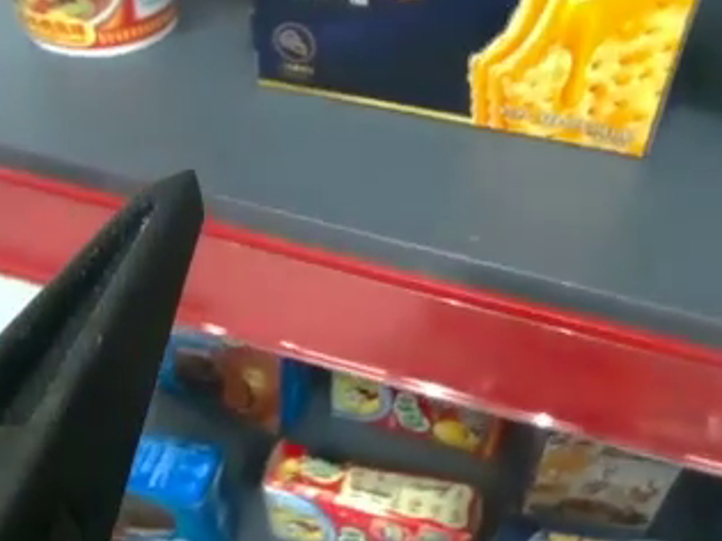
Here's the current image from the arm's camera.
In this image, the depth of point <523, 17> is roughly 26 centimetres.
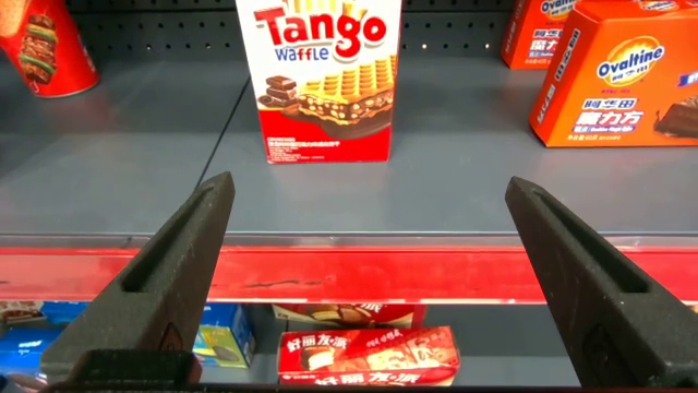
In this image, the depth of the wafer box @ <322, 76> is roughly 25 centimetres.
